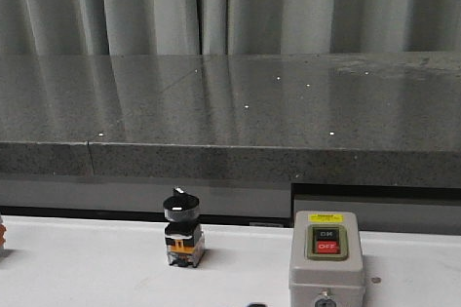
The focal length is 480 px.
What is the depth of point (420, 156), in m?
0.462
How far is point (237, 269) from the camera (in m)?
0.465
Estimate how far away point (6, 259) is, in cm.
49.8
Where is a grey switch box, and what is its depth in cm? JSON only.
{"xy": [326, 275], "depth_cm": 37.2}
